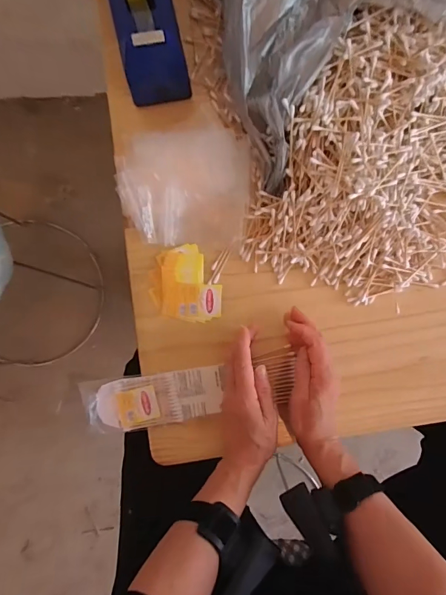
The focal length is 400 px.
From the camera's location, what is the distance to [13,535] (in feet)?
3.186

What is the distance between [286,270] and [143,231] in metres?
0.175

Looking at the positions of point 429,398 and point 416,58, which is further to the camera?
point 429,398

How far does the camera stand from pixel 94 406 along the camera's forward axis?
469 millimetres

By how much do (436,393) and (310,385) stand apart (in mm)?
198

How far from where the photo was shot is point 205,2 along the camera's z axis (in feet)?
1.685

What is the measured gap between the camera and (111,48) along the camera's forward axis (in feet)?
1.605

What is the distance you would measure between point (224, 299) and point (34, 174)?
2.384ft

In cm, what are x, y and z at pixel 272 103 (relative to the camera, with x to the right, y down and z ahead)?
(5.2, -19.6, 42.0)

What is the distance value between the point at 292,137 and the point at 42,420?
87.5 cm

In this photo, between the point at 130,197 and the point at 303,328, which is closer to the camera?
the point at 303,328

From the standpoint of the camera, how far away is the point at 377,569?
316mm

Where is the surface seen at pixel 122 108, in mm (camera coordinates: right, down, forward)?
(-117, -224, 509)

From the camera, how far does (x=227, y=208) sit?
1.545 feet

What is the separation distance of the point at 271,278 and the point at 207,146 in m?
0.166

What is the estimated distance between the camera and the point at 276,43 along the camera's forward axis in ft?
1.389

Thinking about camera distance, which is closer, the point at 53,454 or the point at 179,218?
the point at 179,218

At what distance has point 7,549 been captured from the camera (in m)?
0.970

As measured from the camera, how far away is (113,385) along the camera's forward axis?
478mm

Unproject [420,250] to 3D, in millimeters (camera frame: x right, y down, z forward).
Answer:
(240, -56, 467)

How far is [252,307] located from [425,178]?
0.870 ft

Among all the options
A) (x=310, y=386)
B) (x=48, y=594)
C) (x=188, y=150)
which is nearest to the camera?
(x=310, y=386)

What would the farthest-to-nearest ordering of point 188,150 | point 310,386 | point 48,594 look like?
point 48,594 > point 188,150 > point 310,386
